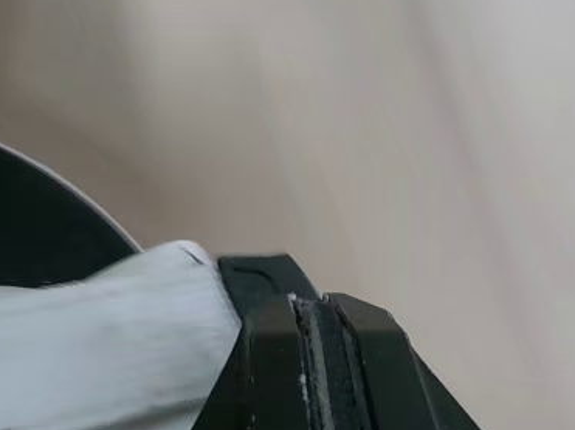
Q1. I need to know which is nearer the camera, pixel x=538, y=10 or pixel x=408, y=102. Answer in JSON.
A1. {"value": "pixel x=408, y=102"}

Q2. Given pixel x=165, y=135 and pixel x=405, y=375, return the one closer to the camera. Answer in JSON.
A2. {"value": "pixel x=405, y=375"}

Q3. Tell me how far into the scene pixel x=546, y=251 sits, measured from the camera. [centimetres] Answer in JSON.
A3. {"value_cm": 18.7}

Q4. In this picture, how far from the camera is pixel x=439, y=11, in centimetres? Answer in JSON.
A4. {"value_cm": 21.0}

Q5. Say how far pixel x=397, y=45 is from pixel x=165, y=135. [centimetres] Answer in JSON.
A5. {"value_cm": 8.3}

